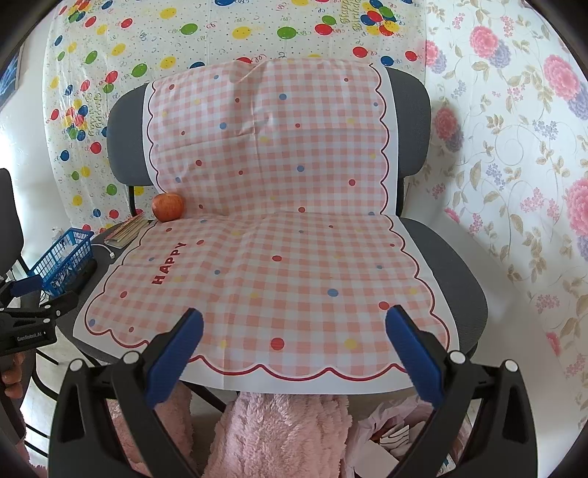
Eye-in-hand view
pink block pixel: can't see any pink block
viewer distance to the chair at pixel 456,272 (centimetres): 31.5
checked paper mat (x, y): 272,257
